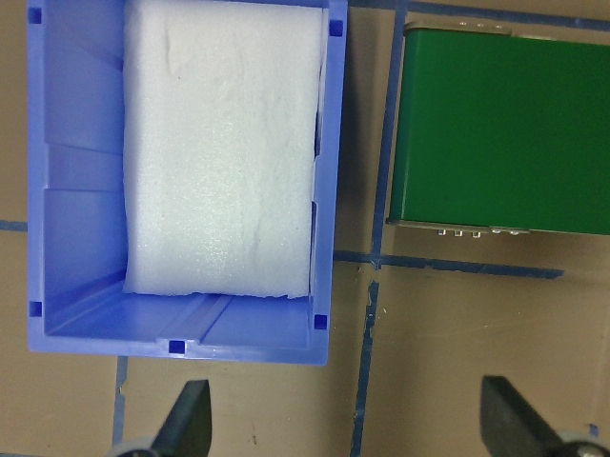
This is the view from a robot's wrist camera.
The direct distance between the surface at 9,427 and the surface at 582,201 works out to 0.569 m.
From where the picture was taken, the surface at 582,201 is about 0.349 m away.
The camera's distance to the surface at 465,284 comes out to 0.427 m.
The camera is separated from the surface at 24,345 by 0.432 m.
The surface at 465,284 and the surface at 442,404 sit about 0.122 m from each other.
The surface at 583,314 sits 0.431 m from the camera.
Going straight from the surface at 310,248 to the surface at 583,314 covers 0.279 m.
